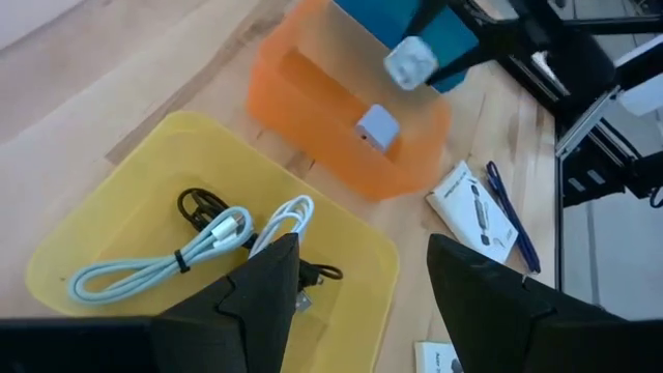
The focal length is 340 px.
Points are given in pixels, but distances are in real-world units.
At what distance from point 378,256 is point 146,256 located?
0.17 m

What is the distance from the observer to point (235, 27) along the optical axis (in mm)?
341

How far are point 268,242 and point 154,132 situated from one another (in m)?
0.10

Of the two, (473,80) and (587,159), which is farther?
(587,159)

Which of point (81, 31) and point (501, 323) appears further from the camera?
point (81, 31)

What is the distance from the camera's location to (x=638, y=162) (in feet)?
2.33

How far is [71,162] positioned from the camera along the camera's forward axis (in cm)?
22.5

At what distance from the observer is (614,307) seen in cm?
219.4

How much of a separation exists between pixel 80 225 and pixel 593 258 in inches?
114.75

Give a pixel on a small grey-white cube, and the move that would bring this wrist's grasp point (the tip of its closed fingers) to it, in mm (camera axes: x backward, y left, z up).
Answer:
[378, 126], offset (-245, -37, 86)

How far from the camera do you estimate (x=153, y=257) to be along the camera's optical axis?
0.704 ft

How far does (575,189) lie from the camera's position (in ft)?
2.48

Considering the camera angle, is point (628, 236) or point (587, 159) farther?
point (628, 236)

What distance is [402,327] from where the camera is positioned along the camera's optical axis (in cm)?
30.5

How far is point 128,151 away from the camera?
0.806 ft

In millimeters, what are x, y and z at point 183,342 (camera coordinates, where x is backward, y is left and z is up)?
(-41, 18, -19)

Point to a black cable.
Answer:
(197, 207)

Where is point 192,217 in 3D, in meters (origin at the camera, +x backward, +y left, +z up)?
(-0.243, 0.103, -0.020)

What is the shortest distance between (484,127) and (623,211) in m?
3.20
